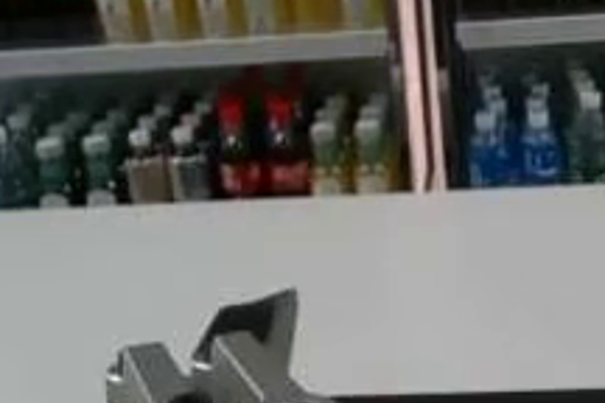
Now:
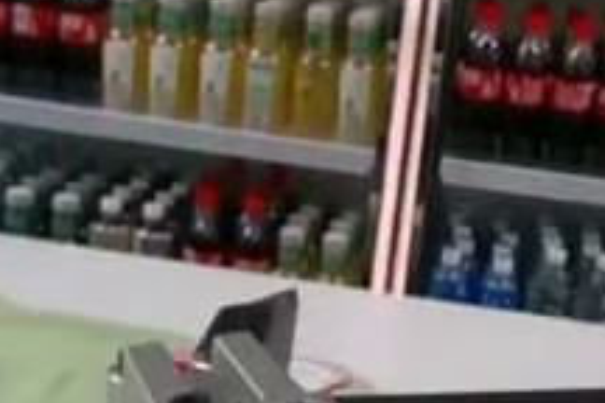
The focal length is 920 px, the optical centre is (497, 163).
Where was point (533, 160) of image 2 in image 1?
[550, 7]
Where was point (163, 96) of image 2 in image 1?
[163, 18]
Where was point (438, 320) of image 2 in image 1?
[476, 210]
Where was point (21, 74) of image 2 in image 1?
[17, 25]
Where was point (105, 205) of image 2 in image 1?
[134, 139]
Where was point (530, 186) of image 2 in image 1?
[552, 34]
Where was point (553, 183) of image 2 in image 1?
[574, 26]
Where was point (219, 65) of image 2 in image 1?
out of view
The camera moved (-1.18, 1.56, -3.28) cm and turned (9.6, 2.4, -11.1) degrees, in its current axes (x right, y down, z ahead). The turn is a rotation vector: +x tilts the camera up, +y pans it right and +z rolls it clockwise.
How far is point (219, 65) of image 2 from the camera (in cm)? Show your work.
Match in image 1: out of view, so can't triangulate
Depth by eye: about 137.8 cm
